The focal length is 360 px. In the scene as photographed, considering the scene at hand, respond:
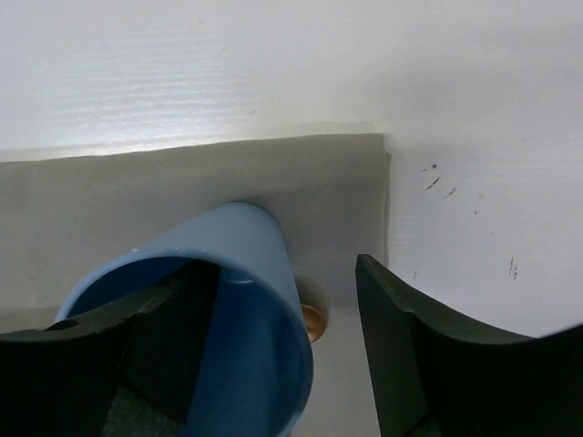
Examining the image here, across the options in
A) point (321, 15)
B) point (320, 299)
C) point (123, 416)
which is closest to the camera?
point (123, 416)

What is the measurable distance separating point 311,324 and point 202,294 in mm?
134

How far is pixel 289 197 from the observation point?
239 mm

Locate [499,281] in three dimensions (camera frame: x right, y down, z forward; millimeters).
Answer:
(145, 48, 256)

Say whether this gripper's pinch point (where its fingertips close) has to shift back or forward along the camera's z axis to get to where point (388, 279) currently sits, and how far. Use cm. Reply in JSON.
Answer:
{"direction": "back", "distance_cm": 3.9}

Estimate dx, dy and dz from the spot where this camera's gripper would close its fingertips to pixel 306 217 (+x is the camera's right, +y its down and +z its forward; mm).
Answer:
(10, -18, 93)

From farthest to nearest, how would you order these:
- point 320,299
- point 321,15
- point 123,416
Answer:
point 320,299 → point 321,15 → point 123,416

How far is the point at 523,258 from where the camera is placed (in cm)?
25.3

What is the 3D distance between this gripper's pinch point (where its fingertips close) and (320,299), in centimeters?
11.5

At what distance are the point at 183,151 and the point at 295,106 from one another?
3.09 inches

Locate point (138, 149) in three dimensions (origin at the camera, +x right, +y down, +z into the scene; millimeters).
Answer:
(-106, -43, 234)

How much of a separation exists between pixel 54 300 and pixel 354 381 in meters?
0.226

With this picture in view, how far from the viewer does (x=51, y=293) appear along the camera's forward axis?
0.820 ft

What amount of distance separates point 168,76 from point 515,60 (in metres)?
0.221

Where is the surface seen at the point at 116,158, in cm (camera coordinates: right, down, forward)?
(-12.0, -3.7, 23.2)

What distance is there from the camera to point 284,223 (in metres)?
0.243

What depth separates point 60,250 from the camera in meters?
0.244

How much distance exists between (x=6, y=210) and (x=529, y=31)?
1.183 feet

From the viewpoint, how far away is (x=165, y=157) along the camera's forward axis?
0.233 meters

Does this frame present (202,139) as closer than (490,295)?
Yes

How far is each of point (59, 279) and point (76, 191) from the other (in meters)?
0.065

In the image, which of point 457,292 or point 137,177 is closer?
point 137,177

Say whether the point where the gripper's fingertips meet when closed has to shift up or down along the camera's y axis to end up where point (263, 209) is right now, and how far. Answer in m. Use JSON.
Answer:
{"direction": "up", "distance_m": 0.023}

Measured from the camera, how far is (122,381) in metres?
0.072

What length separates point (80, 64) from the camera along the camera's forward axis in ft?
0.727

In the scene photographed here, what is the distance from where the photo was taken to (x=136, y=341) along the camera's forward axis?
77 millimetres
